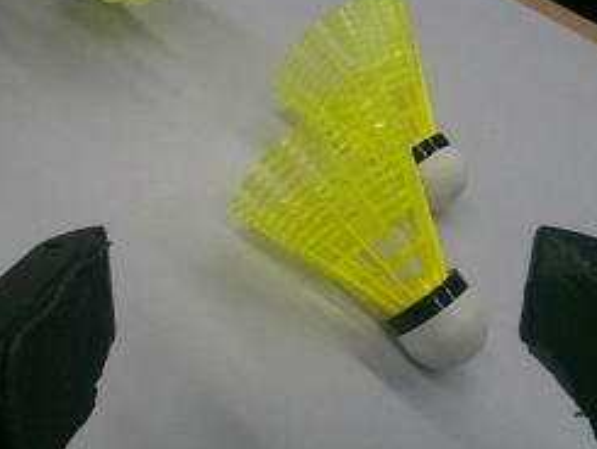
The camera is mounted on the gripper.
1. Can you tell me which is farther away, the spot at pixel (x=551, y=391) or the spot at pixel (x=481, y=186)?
Probably the spot at pixel (x=481, y=186).
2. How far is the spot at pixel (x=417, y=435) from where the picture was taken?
Roughly 153 millimeters.
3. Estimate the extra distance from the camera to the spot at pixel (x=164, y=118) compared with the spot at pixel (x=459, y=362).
That's about 59 millimeters.
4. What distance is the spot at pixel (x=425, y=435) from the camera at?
The spot at pixel (x=425, y=435) sits about 153 millimeters away.
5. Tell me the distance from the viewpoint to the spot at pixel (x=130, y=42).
246 millimeters, roughly.
